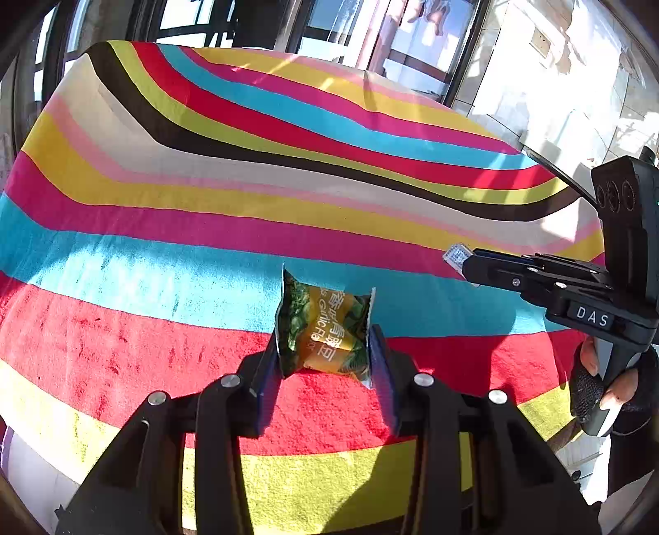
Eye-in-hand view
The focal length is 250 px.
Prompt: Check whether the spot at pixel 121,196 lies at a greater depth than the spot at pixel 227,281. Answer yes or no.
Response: yes

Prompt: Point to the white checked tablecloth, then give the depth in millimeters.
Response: I don't see a white checked tablecloth.

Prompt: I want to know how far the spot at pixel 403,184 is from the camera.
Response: The camera is 372 mm from the spot at pixel 403,184.

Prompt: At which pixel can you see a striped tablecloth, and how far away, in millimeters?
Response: 205,205, 202 mm

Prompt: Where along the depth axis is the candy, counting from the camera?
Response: Somewhere near 160 mm.

